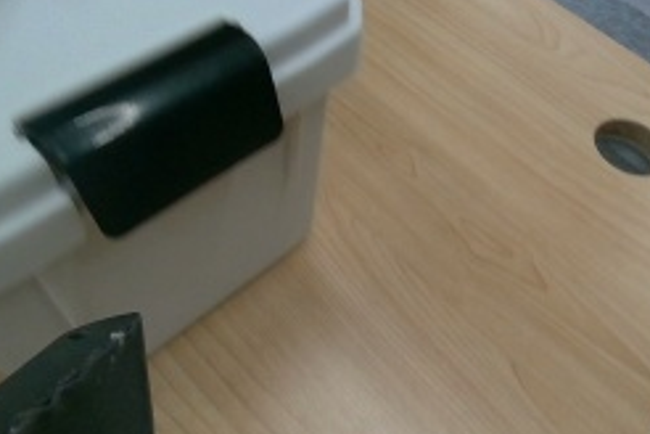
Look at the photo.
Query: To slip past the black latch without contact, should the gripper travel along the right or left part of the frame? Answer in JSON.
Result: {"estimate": "right"}
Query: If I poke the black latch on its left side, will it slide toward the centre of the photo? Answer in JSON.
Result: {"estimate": "yes"}
